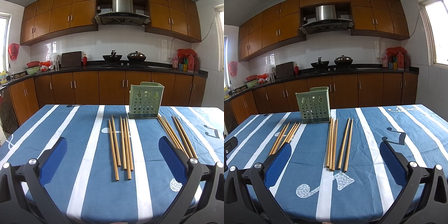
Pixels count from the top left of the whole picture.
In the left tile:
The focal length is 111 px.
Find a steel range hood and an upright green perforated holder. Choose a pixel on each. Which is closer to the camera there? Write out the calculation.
Steel range hood: at (122, 13), depth ≈ 122.1 cm
Upright green perforated holder: at (145, 103), depth ≈ 42.9 cm
Compare the depths: 42.9 < 122.1
Answer: upright green perforated holder
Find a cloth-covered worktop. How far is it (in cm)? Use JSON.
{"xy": [71, 134], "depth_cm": 35.4}
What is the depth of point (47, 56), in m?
1.890
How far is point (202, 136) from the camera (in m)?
0.317
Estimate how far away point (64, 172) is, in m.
0.211
